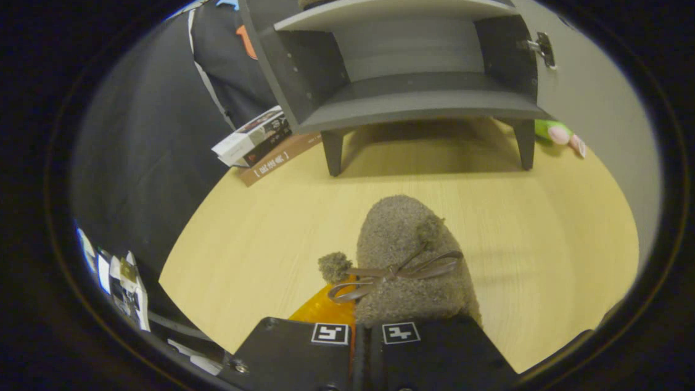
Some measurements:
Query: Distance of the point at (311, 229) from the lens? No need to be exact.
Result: 30 centimeters
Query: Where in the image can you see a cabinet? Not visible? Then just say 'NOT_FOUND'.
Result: (407, 60)
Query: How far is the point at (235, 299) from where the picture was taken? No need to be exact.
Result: 22 centimeters
